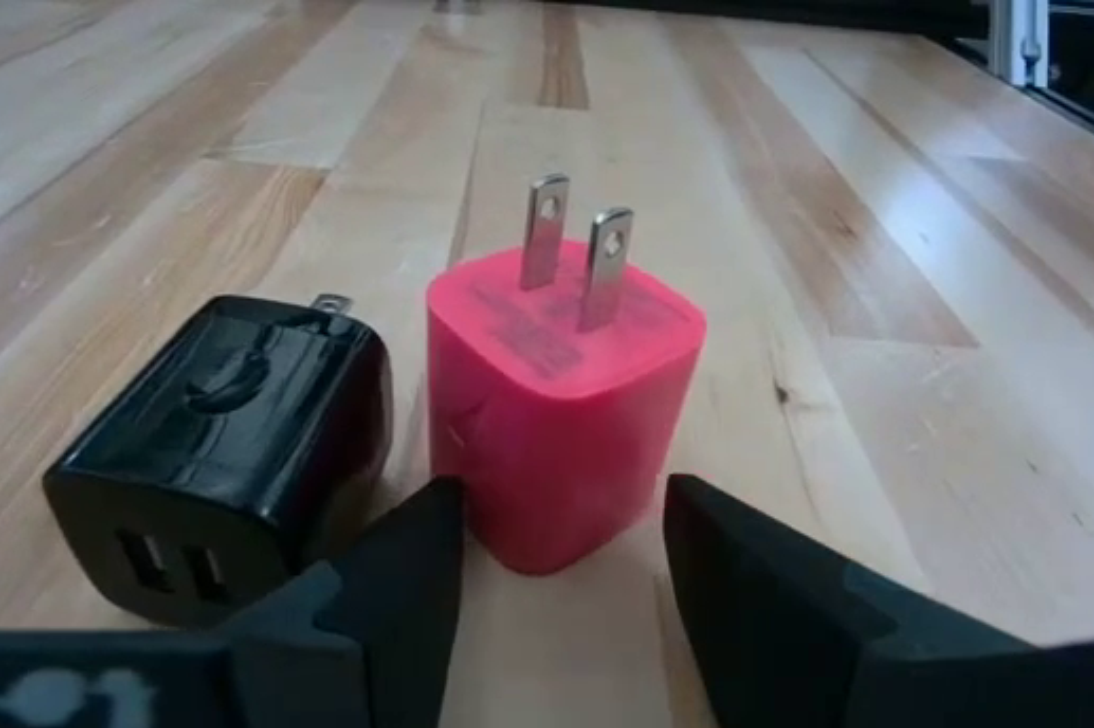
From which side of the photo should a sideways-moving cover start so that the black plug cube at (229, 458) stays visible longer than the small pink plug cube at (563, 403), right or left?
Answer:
right
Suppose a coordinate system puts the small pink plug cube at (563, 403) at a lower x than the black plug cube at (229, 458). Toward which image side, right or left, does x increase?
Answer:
left
